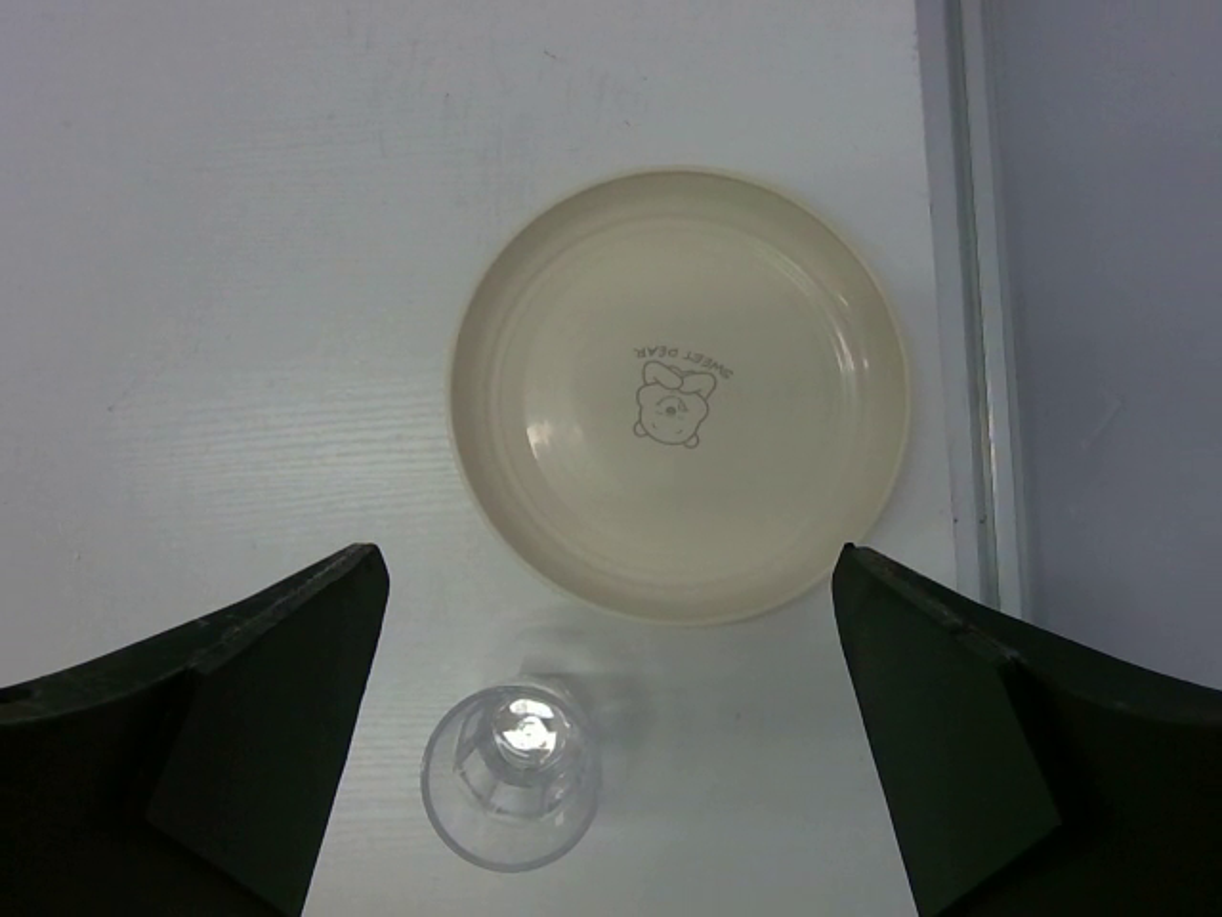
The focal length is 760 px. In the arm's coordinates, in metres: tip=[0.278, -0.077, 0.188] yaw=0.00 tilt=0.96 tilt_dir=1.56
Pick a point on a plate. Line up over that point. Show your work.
Plate: pixel (678, 392)
Going straight down, the gripper lands at: (604, 548)
Error right in the picture ≈ 0.034 m
Error up in the picture ≈ 0.070 m
Picture right, in the arm's axes = (cos(yaw), sin(yaw)) = (cos(0.00), sin(0.00)) = (1.000, 0.000)
Picture up, in the arm's axes = (-sin(yaw), cos(yaw)) = (0.000, 1.000)
Move = error right × picture right + error up × picture up = 0.034 × (1.000, 0.000) + 0.070 × (0.000, 1.000) = (0.034, 0.070) m
Target = tip + move = (0.278, -0.077) + (0.034, 0.070) = (0.312, -0.007) m
Length of the move = √(0.034² + 0.070²) = 0.078 m
Lined up to begin with (within 0.02 m)? 0.078 ≥ 0.02, so no
